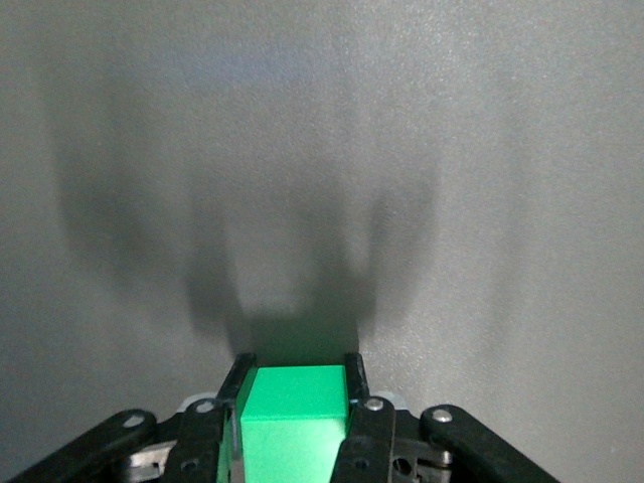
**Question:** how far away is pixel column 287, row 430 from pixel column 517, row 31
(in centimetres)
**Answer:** About 15 cm

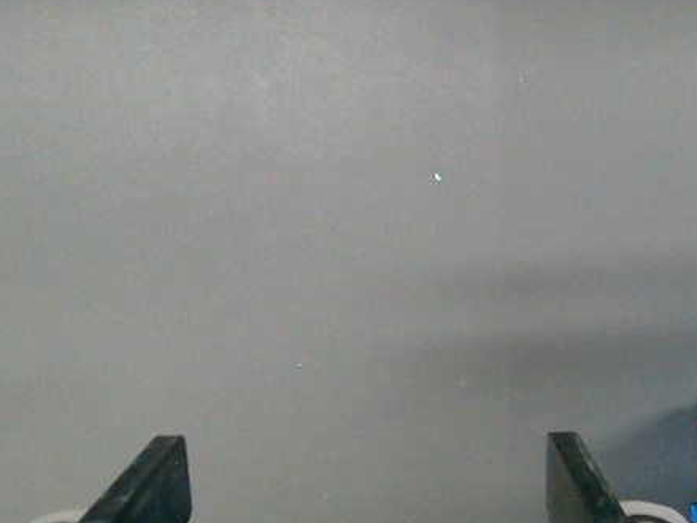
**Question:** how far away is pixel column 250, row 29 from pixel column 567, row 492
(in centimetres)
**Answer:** About 52 cm

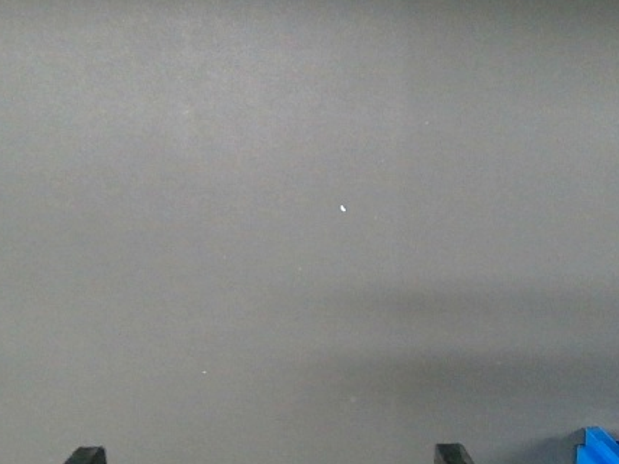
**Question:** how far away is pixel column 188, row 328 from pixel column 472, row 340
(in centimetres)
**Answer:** About 29 cm

